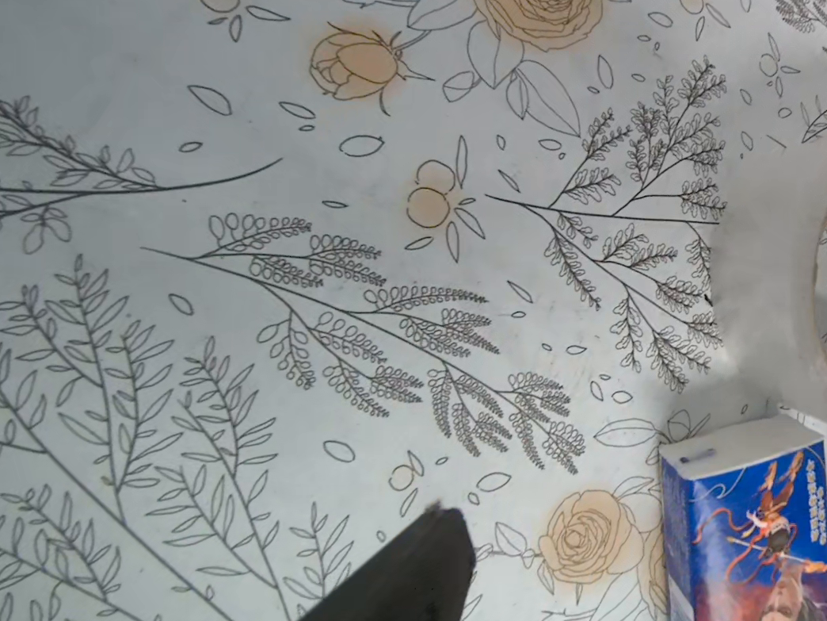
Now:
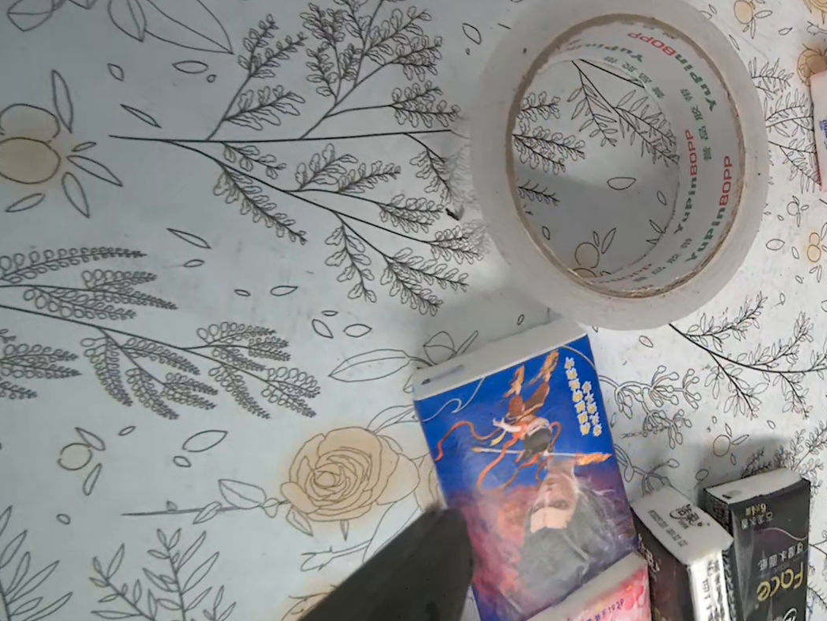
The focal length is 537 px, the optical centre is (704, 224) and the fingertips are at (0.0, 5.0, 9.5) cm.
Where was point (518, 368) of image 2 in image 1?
[772, 463]
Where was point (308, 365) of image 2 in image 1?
[580, 423]
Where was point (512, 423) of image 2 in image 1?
[761, 518]
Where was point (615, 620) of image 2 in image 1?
out of view
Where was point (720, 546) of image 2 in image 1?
out of view
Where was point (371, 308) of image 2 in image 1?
[635, 378]
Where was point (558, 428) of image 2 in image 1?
[795, 530]
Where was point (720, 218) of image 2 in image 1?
out of view
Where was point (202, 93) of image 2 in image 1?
[553, 167]
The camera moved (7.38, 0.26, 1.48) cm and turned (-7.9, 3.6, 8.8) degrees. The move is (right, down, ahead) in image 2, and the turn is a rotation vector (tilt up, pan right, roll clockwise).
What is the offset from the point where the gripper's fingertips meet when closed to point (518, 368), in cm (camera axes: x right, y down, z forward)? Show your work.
Same point in image 1: (772, 463)
Lens distortion: small
With the camera's turn undone = (772, 463) rotated by (7.9, -3.6, -8.8) degrees = (764, 368)
Parallax in x = 764 - 518 = 246 px
Pixels from centre = 764 - 704 = 60 px
Depth = (focal length × move right - pixels from centre × move ahead) / parallax = (537 × 7.38 - 60 × 1.48) / 246 = (3963.06 - 88.8) / 246 = 3874.26 / 246 = 15.7 cm
Right of the camera ≈ -5.4 cm
Down from the camera ≈ 3.9 cm
From the fingertips = (right, down, depth) - fingertips = (-5.4, 3.9, 15.7) - (0.0, 5.0, 9.5) = (-5.4, -1.1, 6.2) cm
Would the fingertips close on that exact spot? no
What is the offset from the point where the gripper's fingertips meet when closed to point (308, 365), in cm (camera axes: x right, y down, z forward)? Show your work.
Same point in image 1: (580, 423)
Lens distortion: small
With the camera's turn undone = (580, 423) rotated by (7.9, -3.6, -8.8) degrees = (576, 363)
Parallax in x = 576 - 308 = 268 px
Pixels from centre = 576 - 704 = -128 px
Depth = (focal length × move right - pixels from centre × move ahead) / parallax = (537 × 7.38 - (-128) × 1.48) / 268 = (3963.06 - (-189.44)) / 268 = 4152.5 / 268 = 15.5 cm
Right of the camera ≈ -11.5 cm
Down from the camera ≈ 3.8 cm
From the fingertips = (right, down, depth) - fingertips = (-11.5, 3.8, 15.5) - (0.0, 5.0, 9.5) = (-11.5, -1.2, 6.0) cm
Would the fingertips close on that exact spot? no
